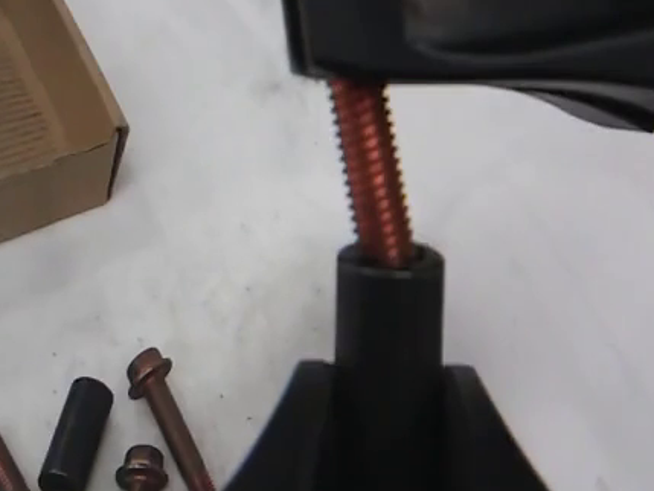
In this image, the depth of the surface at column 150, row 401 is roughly 27.9 centimeters.
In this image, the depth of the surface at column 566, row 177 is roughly 45.6 centimeters.
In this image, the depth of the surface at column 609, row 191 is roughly 46.4 centimeters.
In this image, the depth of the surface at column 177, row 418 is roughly 27.6 centimeters.
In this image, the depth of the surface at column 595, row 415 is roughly 36.0 centimeters.
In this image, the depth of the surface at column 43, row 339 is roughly 29.1 centimeters.
